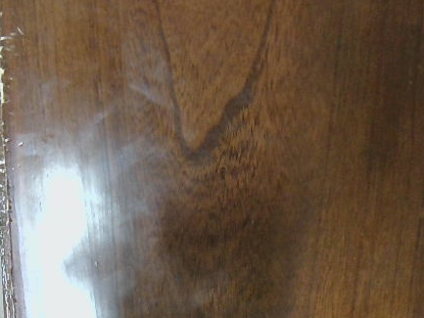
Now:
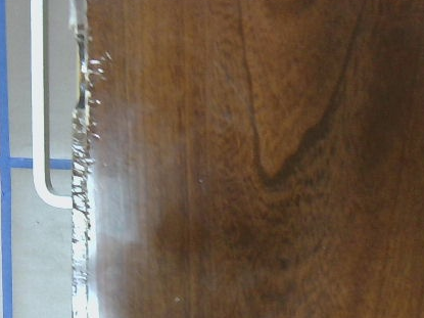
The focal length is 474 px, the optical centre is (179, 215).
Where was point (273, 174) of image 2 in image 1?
[196, 147]
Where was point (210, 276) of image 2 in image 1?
[138, 254]
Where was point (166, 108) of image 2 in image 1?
[81, 82]
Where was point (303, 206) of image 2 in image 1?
[229, 179]
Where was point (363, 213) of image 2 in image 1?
[291, 184]
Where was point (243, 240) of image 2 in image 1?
[169, 217]
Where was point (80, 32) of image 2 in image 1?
out of view
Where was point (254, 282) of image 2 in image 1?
[183, 260]
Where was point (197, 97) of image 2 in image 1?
[113, 69]
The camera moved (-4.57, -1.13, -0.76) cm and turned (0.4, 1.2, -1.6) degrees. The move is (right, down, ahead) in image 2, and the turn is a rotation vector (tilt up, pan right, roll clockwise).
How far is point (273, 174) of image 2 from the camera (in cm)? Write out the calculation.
Match in image 1: (196, 147)
Lens distortion: small
Without the rotation = (196, 147) rotated by (-0.4, -1.2, 1.6) degrees = (188, 151)
Parallax in x = 188 - 273 = -85 px
Pixels from centre = 188 - 179 = 9 px
Depth = (focal length * move right - pixels from centre * move ahead) / parallax = (474 * (-4.57) - 9 * (-0.76)) / (-85) = (-2166.18 - (-6.84)) / (-85) = -2159.34 / (-85) = 25.4 cm
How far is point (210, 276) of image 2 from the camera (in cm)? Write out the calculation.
Match in image 1: (138, 254)
Lens distortion: small
Without the rotation = (138, 254) rotated by (-0.4, -1.2, 1.6) degrees = (127, 256)
Parallax in x = 127 - 210 = -83 px
Pixels from centre = 127 - 179 = -52 px
Depth = (focal length * move right - pixels from centre * move ahead) / parallax = (474 * (-4.57) - (-52) * (-0.76)) / (-83) = (-2166.18 - 39.52) / (-83) = -2205.7 / (-83) = 26.6 cm
